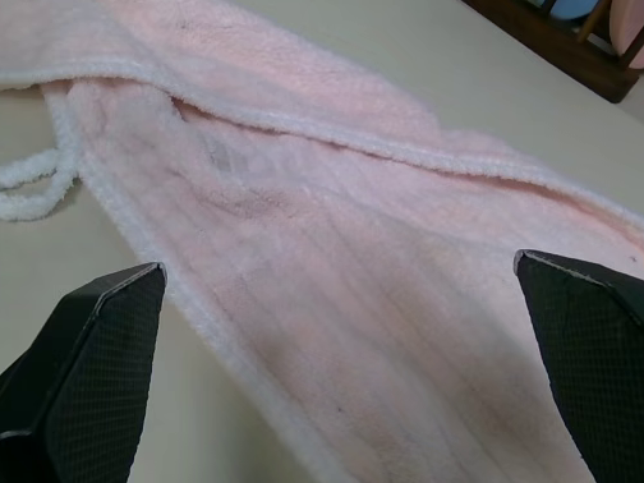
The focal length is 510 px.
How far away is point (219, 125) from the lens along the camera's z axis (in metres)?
0.220

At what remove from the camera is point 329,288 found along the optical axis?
0.173 meters

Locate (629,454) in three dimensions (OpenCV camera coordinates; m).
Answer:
(0.042, 0.029, 0.071)

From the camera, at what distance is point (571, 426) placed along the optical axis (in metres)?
0.085

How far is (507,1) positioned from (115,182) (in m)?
0.329

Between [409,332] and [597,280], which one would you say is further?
[409,332]

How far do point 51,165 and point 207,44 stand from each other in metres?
0.113

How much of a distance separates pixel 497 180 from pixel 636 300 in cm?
17.2

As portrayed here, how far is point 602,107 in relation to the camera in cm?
33.0

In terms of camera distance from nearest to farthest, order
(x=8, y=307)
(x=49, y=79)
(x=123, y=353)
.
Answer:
(x=123, y=353), (x=8, y=307), (x=49, y=79)

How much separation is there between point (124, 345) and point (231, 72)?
0.201m

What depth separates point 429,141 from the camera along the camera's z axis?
0.246m

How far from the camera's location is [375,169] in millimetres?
224

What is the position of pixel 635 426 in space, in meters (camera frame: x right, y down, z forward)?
(0.042, 0.025, 0.070)

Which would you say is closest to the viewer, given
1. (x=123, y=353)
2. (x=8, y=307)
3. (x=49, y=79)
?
(x=123, y=353)

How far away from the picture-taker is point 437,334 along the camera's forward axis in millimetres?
170

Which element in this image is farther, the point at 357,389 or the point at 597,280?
the point at 357,389

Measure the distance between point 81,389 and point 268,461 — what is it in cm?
8.1

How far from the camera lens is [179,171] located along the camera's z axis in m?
0.189

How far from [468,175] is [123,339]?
0.192 m

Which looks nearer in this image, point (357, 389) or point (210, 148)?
point (357, 389)

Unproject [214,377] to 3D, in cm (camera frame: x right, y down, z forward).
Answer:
(-3.1, 4.0, 14.4)

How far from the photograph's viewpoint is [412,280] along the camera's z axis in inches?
7.22
